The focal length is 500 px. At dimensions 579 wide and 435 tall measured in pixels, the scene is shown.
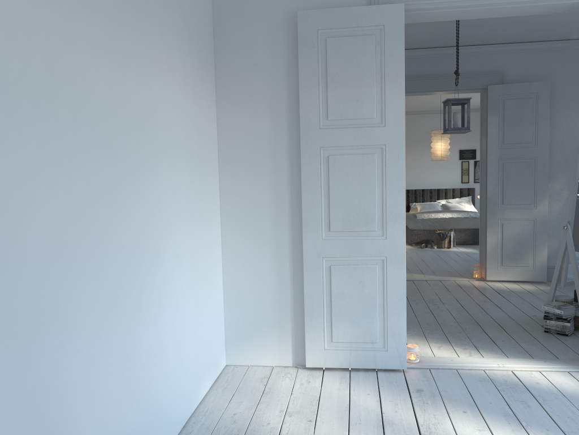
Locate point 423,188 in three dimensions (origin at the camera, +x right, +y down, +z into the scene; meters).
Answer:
(3.11, -0.88, 11.63)

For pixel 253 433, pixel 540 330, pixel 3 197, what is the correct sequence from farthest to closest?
pixel 540 330
pixel 253 433
pixel 3 197

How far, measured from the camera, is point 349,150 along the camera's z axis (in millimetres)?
3225

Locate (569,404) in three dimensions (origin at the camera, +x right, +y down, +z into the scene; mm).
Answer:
(1550, 982, 2779)

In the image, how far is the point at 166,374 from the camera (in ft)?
7.93

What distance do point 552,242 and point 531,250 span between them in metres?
0.32

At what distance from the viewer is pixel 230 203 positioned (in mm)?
3420

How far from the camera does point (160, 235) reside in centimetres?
237

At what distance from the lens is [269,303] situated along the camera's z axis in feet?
11.3

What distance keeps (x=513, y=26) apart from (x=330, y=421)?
453 cm

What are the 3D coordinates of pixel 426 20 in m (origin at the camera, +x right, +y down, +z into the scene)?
(0.91, -1.37, 3.34)

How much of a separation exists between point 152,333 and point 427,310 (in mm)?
3281

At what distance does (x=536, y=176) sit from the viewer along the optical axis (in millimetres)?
5872

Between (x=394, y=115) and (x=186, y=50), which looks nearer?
(x=186, y=50)

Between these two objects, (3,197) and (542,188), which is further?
(542,188)

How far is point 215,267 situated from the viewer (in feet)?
10.8

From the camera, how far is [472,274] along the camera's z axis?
21.8 feet

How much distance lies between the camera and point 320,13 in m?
3.16

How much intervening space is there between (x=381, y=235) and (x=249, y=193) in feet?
3.04

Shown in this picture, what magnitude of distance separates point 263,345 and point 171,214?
137cm

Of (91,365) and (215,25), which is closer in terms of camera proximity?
(91,365)

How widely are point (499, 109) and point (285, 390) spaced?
14.7ft

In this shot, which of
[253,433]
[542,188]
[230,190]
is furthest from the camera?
[542,188]
